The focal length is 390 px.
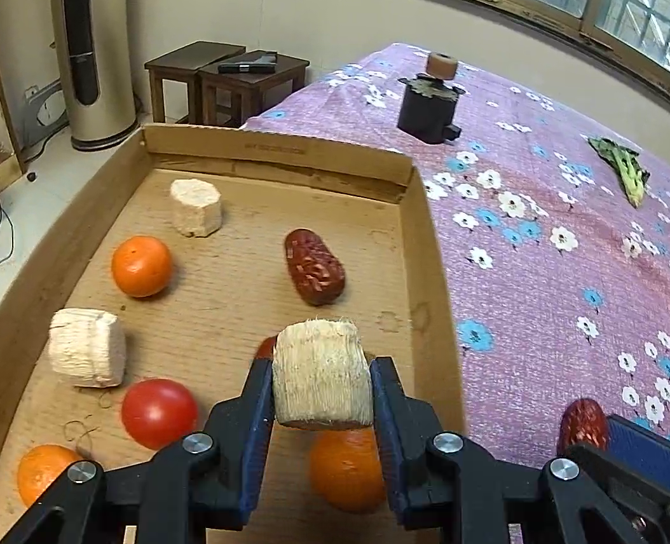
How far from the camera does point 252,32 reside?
53.81 inches

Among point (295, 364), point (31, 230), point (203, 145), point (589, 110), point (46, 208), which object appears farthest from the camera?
point (46, 208)

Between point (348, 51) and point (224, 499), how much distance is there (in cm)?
151.5

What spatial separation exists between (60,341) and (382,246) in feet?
0.63

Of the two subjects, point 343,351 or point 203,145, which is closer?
point 343,351

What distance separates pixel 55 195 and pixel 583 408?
5.946 ft

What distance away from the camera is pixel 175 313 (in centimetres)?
19.0

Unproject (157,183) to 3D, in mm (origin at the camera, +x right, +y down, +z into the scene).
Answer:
(-129, -65, 260)

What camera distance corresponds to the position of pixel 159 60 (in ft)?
4.08

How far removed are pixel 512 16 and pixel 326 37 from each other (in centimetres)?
68.8

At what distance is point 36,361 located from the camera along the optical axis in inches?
6.08

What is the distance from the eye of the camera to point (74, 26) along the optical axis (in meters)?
1.13

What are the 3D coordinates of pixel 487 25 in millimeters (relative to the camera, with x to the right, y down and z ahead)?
(519, -823, 1055)

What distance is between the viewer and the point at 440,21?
110.9 centimetres

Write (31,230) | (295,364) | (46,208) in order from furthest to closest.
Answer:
(46,208) > (31,230) > (295,364)

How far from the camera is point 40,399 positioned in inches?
5.60

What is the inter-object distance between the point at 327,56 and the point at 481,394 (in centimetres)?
145.3

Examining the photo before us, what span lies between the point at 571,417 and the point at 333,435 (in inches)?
3.50

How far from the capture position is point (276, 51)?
4.581 feet

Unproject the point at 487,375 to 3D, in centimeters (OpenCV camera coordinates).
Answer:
(8.8, 5.9, 20.8)

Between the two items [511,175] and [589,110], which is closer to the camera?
[511,175]

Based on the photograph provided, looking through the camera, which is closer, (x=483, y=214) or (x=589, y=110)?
(x=483, y=214)

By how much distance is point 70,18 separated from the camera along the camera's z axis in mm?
1100
